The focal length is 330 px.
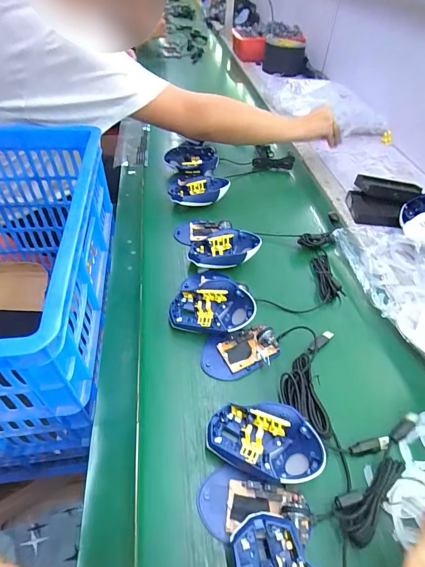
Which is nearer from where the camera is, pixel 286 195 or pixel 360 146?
pixel 286 195

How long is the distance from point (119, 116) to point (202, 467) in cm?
59.4

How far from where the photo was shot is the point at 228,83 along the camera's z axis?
1.49 meters

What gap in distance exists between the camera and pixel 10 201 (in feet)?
2.19

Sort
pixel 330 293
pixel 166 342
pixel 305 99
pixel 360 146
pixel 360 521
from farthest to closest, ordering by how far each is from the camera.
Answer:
pixel 305 99, pixel 360 146, pixel 330 293, pixel 166 342, pixel 360 521

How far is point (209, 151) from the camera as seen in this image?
74.4 centimetres

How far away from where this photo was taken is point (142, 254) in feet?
1.88

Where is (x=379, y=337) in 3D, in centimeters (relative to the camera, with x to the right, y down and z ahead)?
(25.1, 8.1, 49.9)

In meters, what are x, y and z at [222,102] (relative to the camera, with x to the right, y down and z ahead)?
(0.018, -0.334, 0.609)

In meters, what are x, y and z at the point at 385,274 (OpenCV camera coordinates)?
(0.293, -0.016, 0.561)

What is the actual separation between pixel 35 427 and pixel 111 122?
1.790 feet

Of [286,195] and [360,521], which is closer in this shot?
[360,521]

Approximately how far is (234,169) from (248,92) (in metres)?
0.87

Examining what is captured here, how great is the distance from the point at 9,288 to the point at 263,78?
1.10 m

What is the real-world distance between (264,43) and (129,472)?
1601 mm

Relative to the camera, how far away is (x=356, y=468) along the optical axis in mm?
365

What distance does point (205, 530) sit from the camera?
1.047 feet

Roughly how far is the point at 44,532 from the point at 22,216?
1.852 ft

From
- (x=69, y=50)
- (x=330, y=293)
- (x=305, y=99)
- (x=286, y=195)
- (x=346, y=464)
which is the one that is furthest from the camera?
(x=305, y=99)

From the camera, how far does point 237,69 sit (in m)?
1.42

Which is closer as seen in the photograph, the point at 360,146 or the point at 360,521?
the point at 360,521

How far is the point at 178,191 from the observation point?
0.67m

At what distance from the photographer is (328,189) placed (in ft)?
2.44
